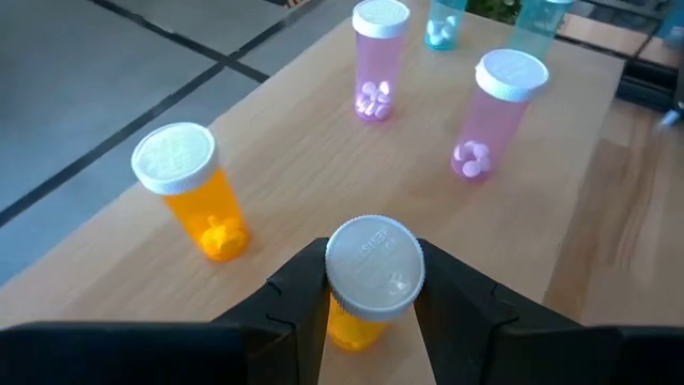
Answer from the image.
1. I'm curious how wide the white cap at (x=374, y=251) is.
0.025m
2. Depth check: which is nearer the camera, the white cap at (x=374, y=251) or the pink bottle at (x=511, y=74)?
the white cap
